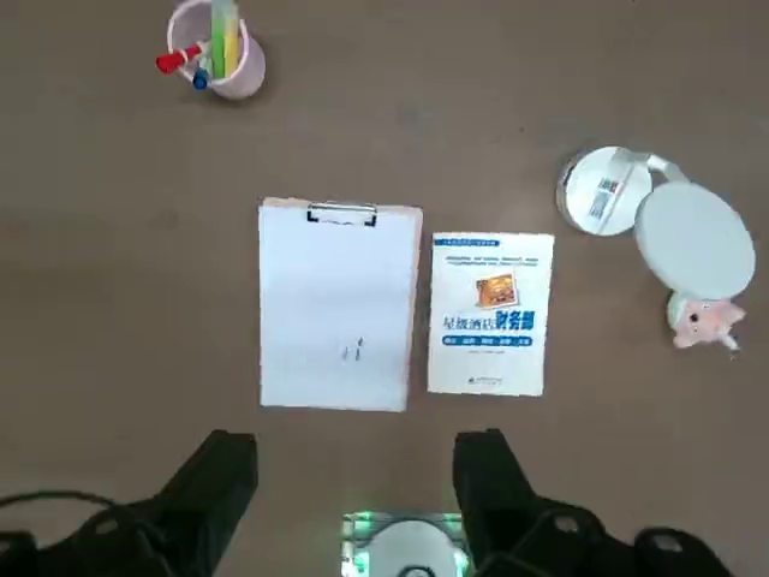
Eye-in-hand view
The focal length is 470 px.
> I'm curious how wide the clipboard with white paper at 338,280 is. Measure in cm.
22.1
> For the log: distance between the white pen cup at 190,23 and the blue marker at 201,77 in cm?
9.1
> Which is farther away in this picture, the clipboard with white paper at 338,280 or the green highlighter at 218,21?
clipboard with white paper
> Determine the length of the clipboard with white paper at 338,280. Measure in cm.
31.0
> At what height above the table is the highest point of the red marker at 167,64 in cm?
13.3
